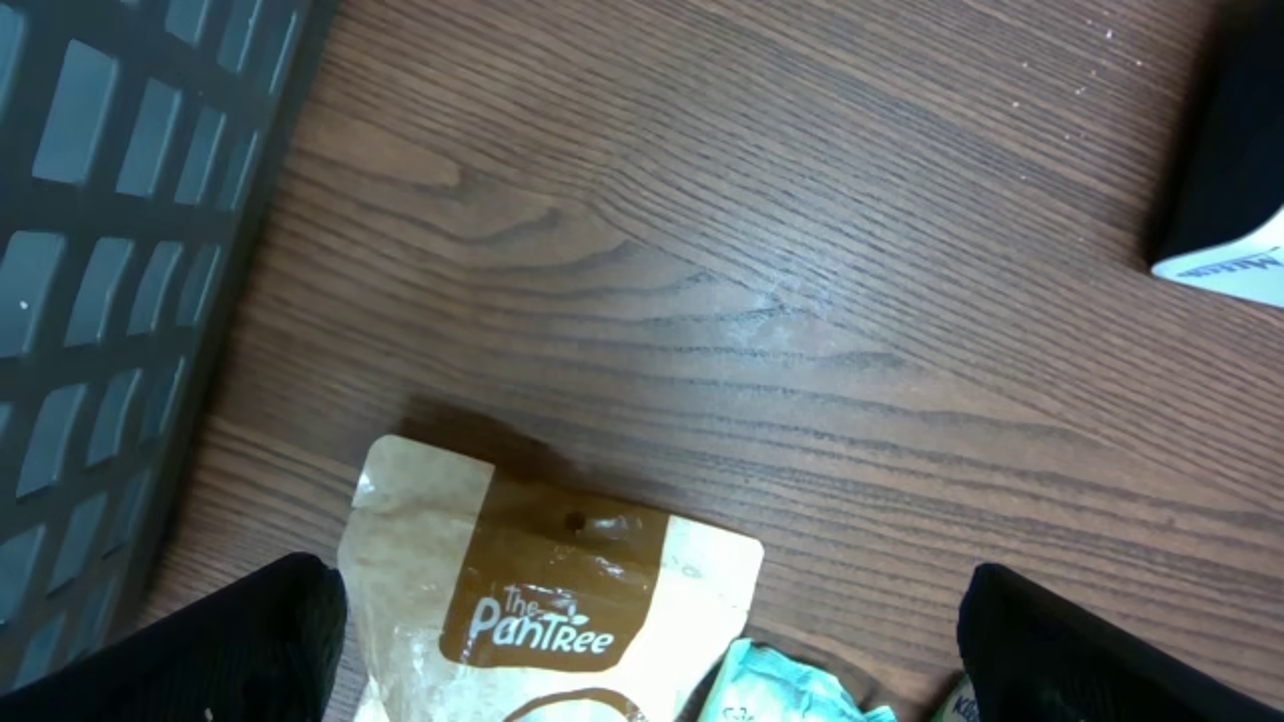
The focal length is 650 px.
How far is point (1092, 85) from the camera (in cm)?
25.3
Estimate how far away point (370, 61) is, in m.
0.24
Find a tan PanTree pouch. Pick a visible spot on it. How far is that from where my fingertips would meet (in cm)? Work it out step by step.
Where the fingertips would meet: at (638, 592), depth ≈ 9.5 cm
Tan PanTree pouch: at (550, 600), depth ≈ 22.7 cm
Forward = object depth - fingertip depth = 22.7 - 9.5 = 13.2 cm
Right of the fingertips ≈ -3.2 cm
Down from the fingertips ≈ 5.0 cm
Straight-line distance = √(forward² + right² + down²) = √(13.2² + (-3.2)² + 5.0²) = 14.5 cm
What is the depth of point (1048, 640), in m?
0.08
